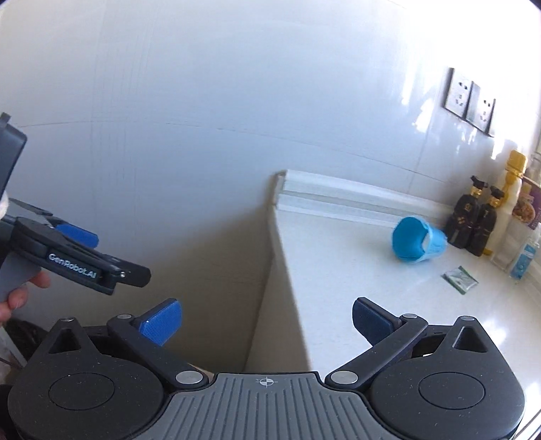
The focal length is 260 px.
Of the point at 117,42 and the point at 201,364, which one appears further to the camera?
the point at 201,364

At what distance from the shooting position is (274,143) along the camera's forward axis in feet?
1.270

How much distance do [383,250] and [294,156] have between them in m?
0.200

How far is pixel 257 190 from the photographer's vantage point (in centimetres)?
41.8

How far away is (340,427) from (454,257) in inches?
20.26

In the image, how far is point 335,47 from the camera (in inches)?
12.82

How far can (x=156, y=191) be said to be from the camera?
39.3 centimetres

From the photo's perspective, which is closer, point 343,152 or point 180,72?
point 180,72

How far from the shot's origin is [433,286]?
1.057 feet

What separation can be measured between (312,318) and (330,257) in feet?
0.383

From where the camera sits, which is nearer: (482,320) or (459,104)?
(482,320)

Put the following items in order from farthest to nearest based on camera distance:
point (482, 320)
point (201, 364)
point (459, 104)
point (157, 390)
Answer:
point (201, 364), point (459, 104), point (482, 320), point (157, 390)

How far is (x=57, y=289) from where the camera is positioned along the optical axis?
44.1 cm

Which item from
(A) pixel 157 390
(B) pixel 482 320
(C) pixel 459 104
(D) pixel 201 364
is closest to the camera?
(A) pixel 157 390

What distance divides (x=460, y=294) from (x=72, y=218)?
0.660 metres

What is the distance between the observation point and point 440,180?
457mm

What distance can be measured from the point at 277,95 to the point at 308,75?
0.055m

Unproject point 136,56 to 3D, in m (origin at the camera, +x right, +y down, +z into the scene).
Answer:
(-0.190, -0.239, 0.294)

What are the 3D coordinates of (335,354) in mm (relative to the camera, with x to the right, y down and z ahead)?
(55, 112, 199)

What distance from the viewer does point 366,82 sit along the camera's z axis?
0.356m

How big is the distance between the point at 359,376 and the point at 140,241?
1.469 ft

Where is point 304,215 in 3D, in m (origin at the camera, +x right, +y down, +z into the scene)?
(0.054, -0.007, 0.429)

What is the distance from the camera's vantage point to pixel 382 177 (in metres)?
0.438
